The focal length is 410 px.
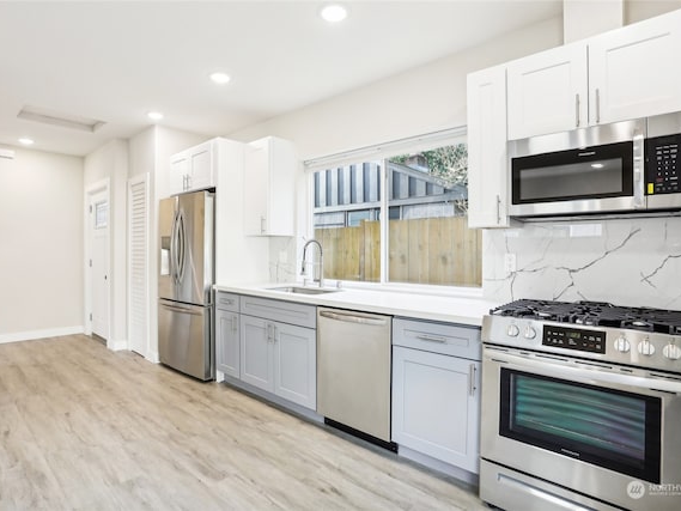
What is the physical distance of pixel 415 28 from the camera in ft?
8.53

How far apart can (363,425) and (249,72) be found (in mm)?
2718

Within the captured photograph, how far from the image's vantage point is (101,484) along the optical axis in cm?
219

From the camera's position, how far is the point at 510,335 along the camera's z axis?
1914 mm

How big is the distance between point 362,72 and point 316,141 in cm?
86

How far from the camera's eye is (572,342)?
5.73 ft

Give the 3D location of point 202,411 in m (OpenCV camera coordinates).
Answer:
(-1.06, 1.20, 3.17)

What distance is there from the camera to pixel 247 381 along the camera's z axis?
3456 mm

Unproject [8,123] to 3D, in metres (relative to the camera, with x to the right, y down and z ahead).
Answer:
(-3.62, -1.43, 4.45)

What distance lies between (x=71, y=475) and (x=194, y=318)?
1751 mm

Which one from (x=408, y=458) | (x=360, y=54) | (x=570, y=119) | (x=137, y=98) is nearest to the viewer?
(x=570, y=119)

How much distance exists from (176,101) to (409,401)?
3313mm

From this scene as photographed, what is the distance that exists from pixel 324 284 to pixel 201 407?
146cm

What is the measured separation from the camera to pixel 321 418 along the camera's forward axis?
298 cm

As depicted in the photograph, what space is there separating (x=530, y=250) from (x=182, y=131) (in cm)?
399

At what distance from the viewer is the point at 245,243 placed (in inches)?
163

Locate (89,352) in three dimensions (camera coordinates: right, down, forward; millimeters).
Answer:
(-3035, 1171, 4943)

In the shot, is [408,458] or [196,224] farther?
[196,224]

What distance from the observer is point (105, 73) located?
322cm

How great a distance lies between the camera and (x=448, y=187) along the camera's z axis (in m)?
3.13

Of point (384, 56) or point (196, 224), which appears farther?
point (196, 224)

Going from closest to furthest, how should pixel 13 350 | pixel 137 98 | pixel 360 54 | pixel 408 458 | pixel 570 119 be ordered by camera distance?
pixel 570 119, pixel 408 458, pixel 360 54, pixel 137 98, pixel 13 350
